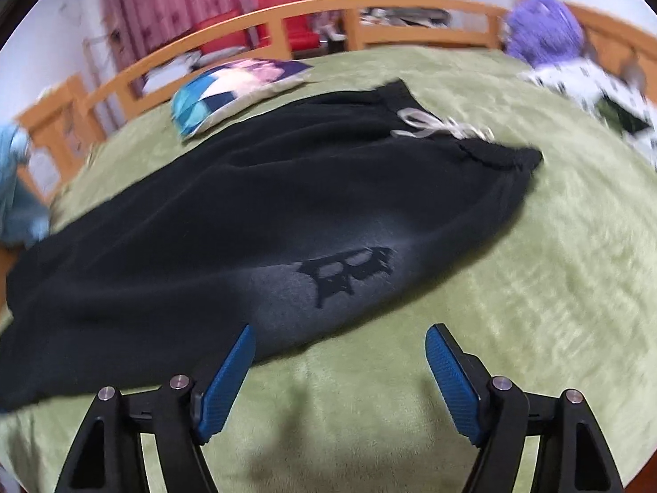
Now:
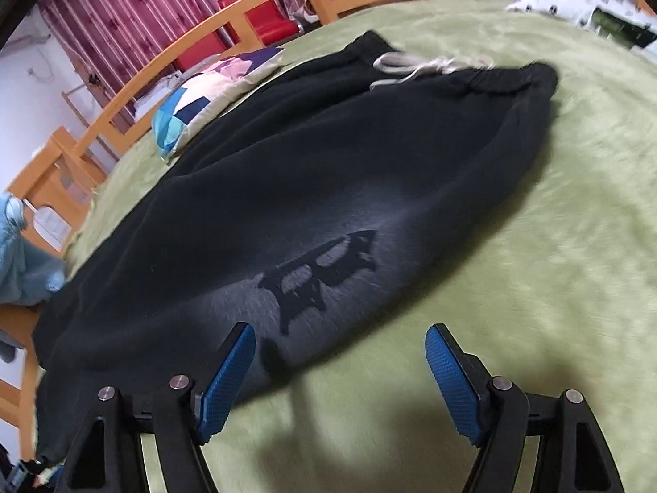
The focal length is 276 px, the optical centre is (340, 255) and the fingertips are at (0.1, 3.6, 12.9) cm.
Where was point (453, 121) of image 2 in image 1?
[454, 179]
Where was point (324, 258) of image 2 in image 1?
[352, 259]
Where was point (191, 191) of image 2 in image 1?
[233, 181]
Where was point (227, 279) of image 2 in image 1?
[264, 262]
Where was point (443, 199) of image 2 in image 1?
[438, 237]
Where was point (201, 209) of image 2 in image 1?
[244, 198]
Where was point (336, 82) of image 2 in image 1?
[364, 121]
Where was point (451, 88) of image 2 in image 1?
[457, 151]
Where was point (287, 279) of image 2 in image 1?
[322, 269]
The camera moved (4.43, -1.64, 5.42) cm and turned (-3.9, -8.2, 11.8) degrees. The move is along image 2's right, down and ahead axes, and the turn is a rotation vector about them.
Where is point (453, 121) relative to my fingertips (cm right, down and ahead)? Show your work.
Match in image 1: (454, 179)
Lens distortion: too large to triangulate
Depth by eye ≈ 17.9 cm
Right of the camera ≈ 8.6 cm
Down from the camera ≈ -10.2 cm
From the fingertips = (right, down, depth) - fingertips = (8.6, -10.2, 17.9) - (0.1, 3.6, 12.9) = (8.5, -13.8, 5.0) cm
Would the fingertips close on that exact spot? no
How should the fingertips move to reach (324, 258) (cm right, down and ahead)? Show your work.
Match in image 1: (352, 259)
Lens distortion: small
Without the rotation = (352, 259) rotated by (3.9, 8.2, -11.8) degrees = (391, 234)
Parallax in x = 391 - 324 = 67 px
Pixels from centre = 391 - 340 = 51 px
Depth = (focal length * move right - pixels from centre * move ahead) / parallax = (276 * 4.43 - 51 * 5.42) / 67 = (1222.68 - 276.42) / 67 = 946.26 / 67 = 14.1 cm
Right of the camera = (x - centre x) * depth / focal length = (324 - 340) * 14.1 / 276 = -0.8 cm
Down from the camera = (y - centre y) * depth / focal length = (258 - 255) * 14.1 / 276 = 0.2 cm
From the fingertips = (right, down, depth) - fingertips = (-0.8, 0.2, 14.1) - (0.1, 3.6, 12.9) = (-0.9, -3.4, 1.2) cm
Would the fingertips close on that exact spot? no
